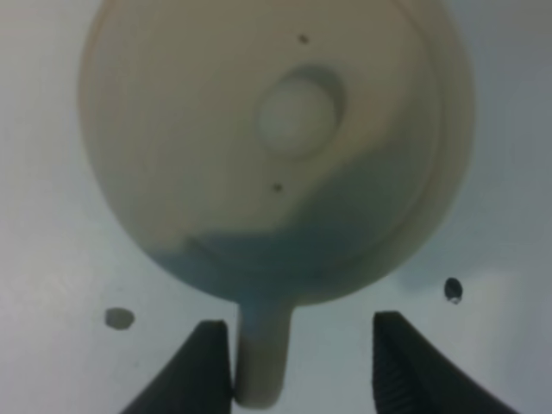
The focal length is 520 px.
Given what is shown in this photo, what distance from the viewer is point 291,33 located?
0.495 feet

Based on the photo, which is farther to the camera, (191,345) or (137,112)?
(137,112)

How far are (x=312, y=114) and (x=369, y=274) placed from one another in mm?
56

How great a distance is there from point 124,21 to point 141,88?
0.02 meters

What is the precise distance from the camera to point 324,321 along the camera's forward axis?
0.605 ft

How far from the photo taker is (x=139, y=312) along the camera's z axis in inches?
7.01

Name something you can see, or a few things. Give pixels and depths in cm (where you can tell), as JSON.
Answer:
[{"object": "teapot", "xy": [276, 147], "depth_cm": 15.8}, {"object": "handle", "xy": [260, 359]}]

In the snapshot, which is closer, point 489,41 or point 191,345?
point 191,345

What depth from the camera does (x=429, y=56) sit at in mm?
162

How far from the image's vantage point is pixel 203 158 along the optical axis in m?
0.16

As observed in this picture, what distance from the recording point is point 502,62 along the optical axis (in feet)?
0.56

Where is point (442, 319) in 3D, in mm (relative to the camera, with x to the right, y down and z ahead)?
(58, 40, 187)

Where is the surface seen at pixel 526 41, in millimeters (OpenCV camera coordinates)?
(80, -54, 171)

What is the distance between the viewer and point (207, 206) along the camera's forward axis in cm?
15.8

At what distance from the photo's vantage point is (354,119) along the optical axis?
0.16m

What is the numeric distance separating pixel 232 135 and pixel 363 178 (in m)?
0.04

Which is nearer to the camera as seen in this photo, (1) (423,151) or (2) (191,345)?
(2) (191,345)
